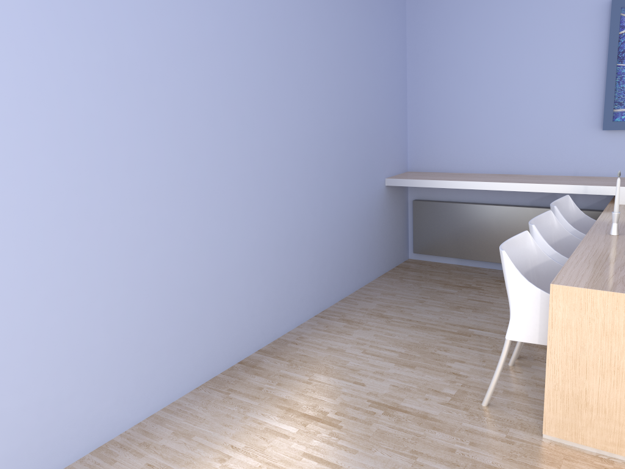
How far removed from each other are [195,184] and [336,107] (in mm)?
1478

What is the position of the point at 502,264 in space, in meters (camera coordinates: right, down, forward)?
(0.90, 0.14, 2.55)

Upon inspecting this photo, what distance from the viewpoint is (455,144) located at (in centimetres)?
471

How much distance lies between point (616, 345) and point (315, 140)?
2261mm

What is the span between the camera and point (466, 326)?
3607 millimetres

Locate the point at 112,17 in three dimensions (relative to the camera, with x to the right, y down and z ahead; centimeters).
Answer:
(-87, -95, 236)

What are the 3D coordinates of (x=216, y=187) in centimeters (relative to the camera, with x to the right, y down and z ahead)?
(-53, -26, 298)

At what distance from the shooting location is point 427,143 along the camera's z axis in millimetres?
4852

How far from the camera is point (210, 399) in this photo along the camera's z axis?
2.86m

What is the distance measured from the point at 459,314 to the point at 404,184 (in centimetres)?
127

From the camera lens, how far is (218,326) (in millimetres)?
3098

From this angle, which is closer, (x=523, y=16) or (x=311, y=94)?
(x=311, y=94)

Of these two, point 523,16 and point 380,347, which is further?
point 523,16

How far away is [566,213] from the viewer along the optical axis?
372 cm

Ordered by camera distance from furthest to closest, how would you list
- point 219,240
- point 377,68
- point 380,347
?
point 377,68, point 380,347, point 219,240

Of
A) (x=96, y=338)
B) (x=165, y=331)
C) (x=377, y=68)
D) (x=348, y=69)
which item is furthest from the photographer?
(x=377, y=68)

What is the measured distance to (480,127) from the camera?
456 cm

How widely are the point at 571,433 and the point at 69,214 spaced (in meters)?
2.33

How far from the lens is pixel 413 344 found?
3.39 meters

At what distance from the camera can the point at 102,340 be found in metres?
2.47

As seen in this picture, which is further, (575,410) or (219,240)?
(219,240)

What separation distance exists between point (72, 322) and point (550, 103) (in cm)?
372

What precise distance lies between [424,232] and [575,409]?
2.79 m
